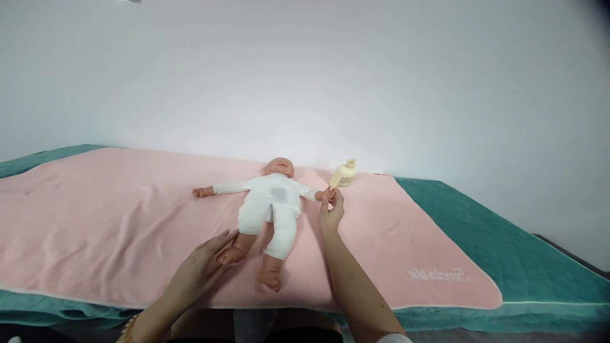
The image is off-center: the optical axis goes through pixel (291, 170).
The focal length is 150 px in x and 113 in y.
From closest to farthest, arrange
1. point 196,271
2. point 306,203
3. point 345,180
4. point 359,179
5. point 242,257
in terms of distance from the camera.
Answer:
point 196,271 → point 242,257 → point 306,203 → point 345,180 → point 359,179

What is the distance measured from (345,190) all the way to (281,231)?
1.134 feet

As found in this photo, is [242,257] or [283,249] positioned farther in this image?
[283,249]

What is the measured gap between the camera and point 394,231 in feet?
1.42

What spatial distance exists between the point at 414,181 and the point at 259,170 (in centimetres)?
78.0

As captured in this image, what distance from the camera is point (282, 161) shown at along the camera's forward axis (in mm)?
539

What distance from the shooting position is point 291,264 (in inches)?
12.70

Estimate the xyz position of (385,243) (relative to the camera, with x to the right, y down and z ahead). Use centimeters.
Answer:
(24.7, 25.4, 39.5)

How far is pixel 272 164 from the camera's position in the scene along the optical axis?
53.4 cm

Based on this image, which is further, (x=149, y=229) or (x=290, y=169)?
(x=290, y=169)

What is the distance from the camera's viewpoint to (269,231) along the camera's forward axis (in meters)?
0.39

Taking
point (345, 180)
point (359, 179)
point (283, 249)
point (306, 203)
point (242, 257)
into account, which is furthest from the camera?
point (359, 179)

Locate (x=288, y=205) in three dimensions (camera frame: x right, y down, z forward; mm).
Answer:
(-9, 126, 410)

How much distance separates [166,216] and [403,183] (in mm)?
942

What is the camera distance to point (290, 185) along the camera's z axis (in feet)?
1.59

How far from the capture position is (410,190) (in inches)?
27.05

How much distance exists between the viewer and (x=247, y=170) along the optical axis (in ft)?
2.03

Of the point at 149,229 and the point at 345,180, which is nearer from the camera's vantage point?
the point at 149,229

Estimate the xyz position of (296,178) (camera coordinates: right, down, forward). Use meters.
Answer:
(0.021, 0.041, 0.634)

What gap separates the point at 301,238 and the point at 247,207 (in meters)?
0.17

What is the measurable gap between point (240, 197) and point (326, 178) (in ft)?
1.18

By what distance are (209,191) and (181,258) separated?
0.710 ft

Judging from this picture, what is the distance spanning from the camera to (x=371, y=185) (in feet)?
2.10
